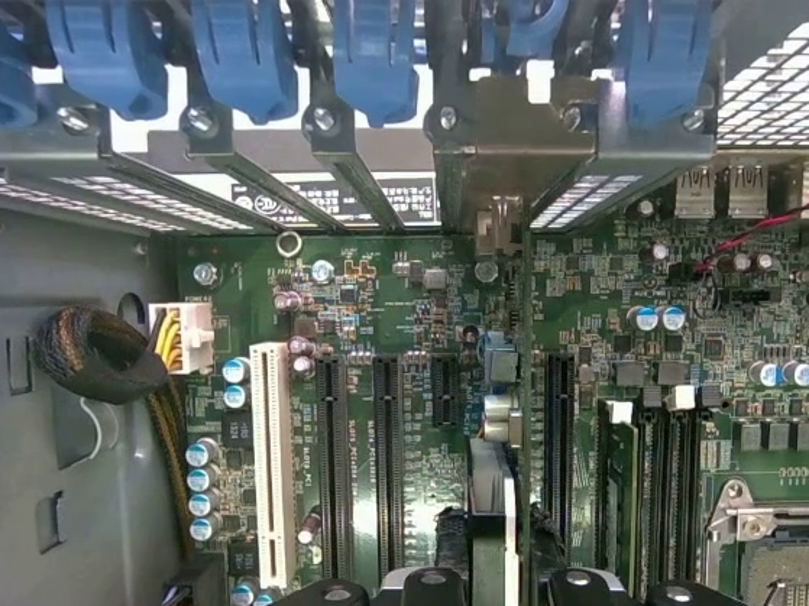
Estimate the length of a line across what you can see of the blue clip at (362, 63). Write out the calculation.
Real span ≈ 1.1 cm
Opposite edges: (333, 63), (413, 63)
Span in the image = 413 − 333 = 80 px
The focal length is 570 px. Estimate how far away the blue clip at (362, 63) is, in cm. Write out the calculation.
Depth = focal length × real span / span in the image = 570 × 1.1 / 80 = 7.8 cm
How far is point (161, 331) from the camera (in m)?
0.177
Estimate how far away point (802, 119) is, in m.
0.140
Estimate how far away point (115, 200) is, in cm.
13.0
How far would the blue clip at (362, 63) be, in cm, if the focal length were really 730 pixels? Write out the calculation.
Depth = focal length × real span / span in the image = 730 × 1.1 / 80 = 10.0 cm
